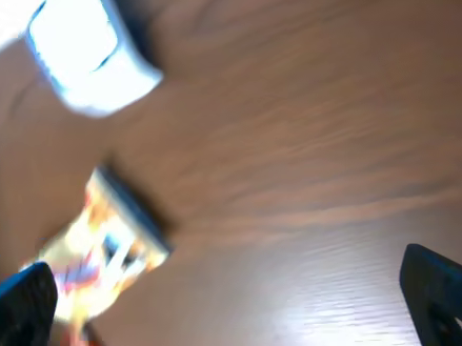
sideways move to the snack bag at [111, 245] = 12 cm left
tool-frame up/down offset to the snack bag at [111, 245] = 17 cm down
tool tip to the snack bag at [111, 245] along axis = 22 cm
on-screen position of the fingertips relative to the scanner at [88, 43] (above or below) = below
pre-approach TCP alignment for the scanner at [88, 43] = 13 cm left, then 3 cm up
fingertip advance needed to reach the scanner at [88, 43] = 28 cm
